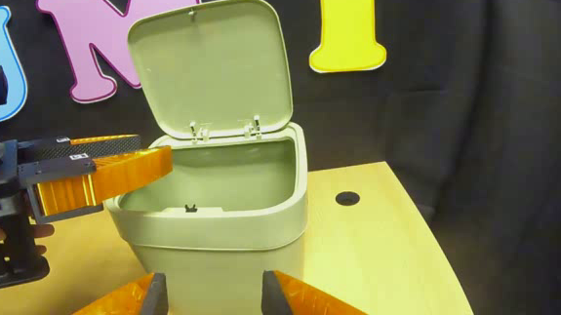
Between the spot at pixel <68, 8> and the spot at pixel <157, 26>, the one closer to the camera is the spot at pixel <157, 26>.
The spot at pixel <157, 26> and the spot at pixel <165, 193> are 25.4 centimeters apart.
The real-world distance between the spot at pixel <15, 131> and the spot at pixel <284, 249> is approximately 75.4 centimeters.
